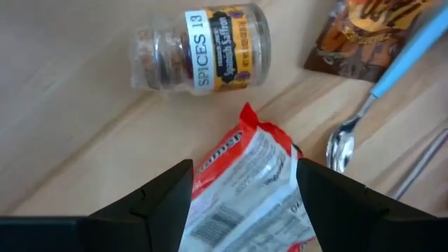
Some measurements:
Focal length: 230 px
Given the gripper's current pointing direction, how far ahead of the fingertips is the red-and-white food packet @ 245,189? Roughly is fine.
I'd say 18 mm.
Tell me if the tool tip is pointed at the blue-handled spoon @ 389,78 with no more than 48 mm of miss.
no
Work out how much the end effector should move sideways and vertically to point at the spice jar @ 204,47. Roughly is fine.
Move 19 mm to the left and 55 mm up to align with the spice jar @ 204,47.
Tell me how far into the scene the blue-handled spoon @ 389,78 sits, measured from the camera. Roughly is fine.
Estimated at 163 mm.
